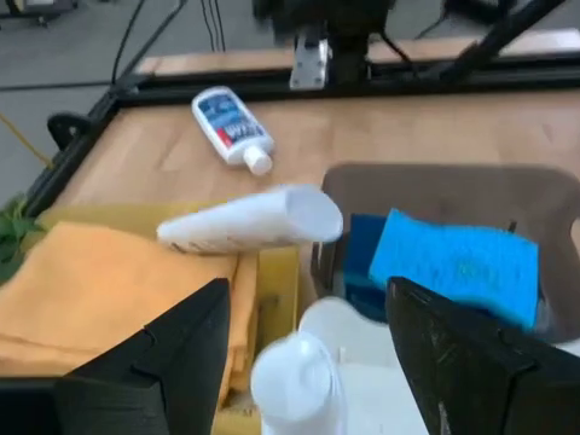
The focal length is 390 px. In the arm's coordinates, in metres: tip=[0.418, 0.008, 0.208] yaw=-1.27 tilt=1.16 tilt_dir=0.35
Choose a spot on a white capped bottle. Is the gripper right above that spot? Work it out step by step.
White capped bottle: at (294, 375)
Going straight down, the gripper lands at: (309, 335)
Error right in the image: about -0.006 m
Error up in the image: about -0.013 m
Image right, in the arm's axes = (cos(yaw), sin(yaw)) = (cos(-1.27), sin(-1.27)) = (0.296, -0.955)
Image up, in the arm's axes = (-sin(yaw), cos(yaw)) = (0.955, 0.296)
Move = error right * image right + error up * image up = -0.006 * (0.296, -0.955) + (-0.013) * (0.955, 0.296) = (-0.014, 0.002) m
Target = tip + move = (0.418, 0.008) + (-0.014, 0.002) = (0.404, 0.010) m
Length of the move = sqrt((-0.014)^2 + 0.002^2) = 0.014 m
Lined up (within 0.02 m)? 0.014 < 0.02, so yes
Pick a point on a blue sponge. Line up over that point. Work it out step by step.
Blue sponge: at (459, 261)
Going straight down, the gripper lands at: (309, 335)
Error right in the image: about 0.105 m
Error up in the image: about 0.105 m
Image right, in the arm's axes = (cos(yaw), sin(yaw)) = (cos(-1.27), sin(-1.27)) = (0.296, -0.955)
Image up, in the arm's axes = (-sin(yaw), cos(yaw)) = (0.955, 0.296)
Move = error right * image right + error up * image up = 0.105 * (0.296, -0.955) + 0.105 * (0.955, 0.296) = (0.131, -0.069) m
Target = tip + move = (0.418, 0.008) + (0.131, -0.069) = (0.549, -0.061) m
Length of the move = sqrt(0.131^2 + (-0.069)^2) = 0.148 m
Lined up before moving (within 0.02 m)? 0.148 >= 0.02, so no
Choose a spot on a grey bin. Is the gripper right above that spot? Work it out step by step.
Grey bin: at (556, 207)
Going straight down, the gripper lands at: (309, 335)
Error right in the image: about 0.202 m
Error up in the image: about 0.162 m
Image right, in the arm's axes = (cos(yaw), sin(yaw)) = (cos(-1.27), sin(-1.27)) = (0.296, -0.955)
Image up, in the arm's axes = (-sin(yaw), cos(yaw)) = (0.955, 0.296)
Move = error right * image right + error up * image up = 0.202 * (0.296, -0.955) + 0.162 * (0.955, 0.296) = (0.215, -0.145) m
Target = tip + move = (0.418, 0.008) + (0.215, -0.145) = (0.633, -0.137) m
Length of the move = sqrt(0.215^2 + (-0.145)^2) = 0.259 m
Lined up (within 0.02 m)? 0.259 >= 0.02, so no
